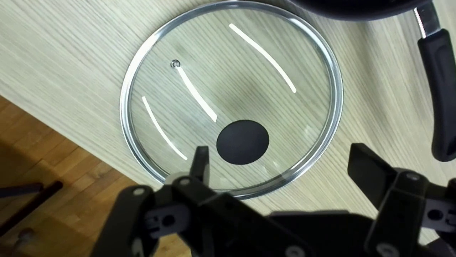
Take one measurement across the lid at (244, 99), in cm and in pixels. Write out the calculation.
True size: about 28.6 cm
Opposite edges: (125, 75), (339, 118)
Size in pixels = sqrt((339 - 125)^2 + (118 - 75)^2) = 218 px
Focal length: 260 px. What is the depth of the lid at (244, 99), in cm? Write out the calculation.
Depth = focal length * true size / size in pixels = 260 * 28.6 / 218 = 34.1 cm
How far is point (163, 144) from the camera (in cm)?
35.6
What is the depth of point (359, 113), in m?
0.371
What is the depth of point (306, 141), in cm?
38.5
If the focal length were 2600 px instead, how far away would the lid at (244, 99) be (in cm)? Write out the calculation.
Depth = focal length * true size / size in pixels = 2600 * 28.6 / 218 = 341.1 cm
